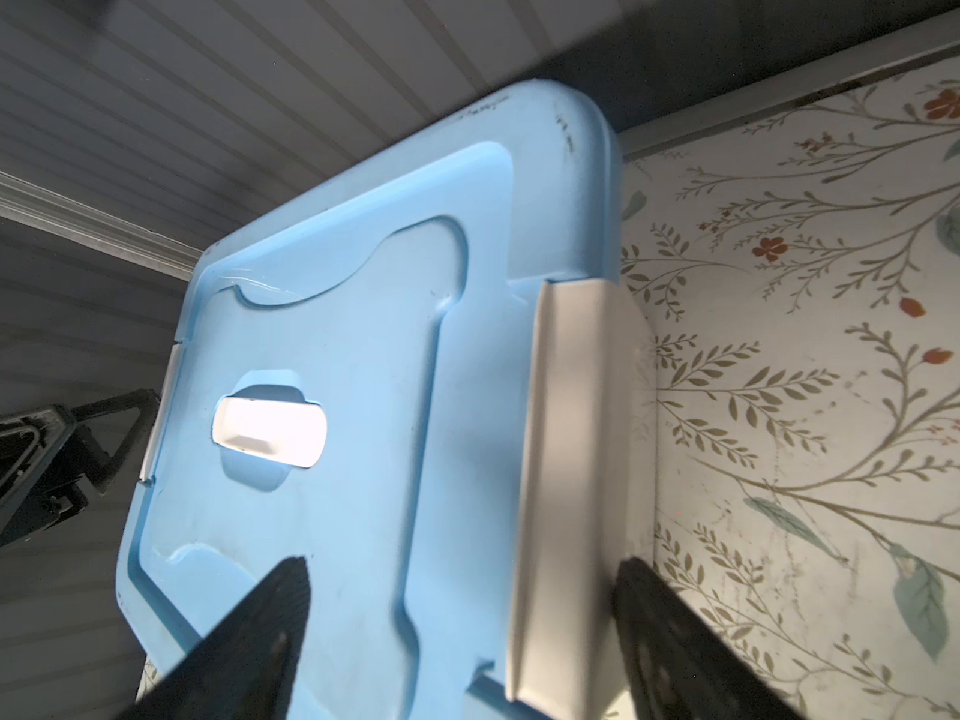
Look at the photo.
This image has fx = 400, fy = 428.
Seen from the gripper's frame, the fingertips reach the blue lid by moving 1.5 inches to the left, 1.1 inches up and 3.7 inches forward.
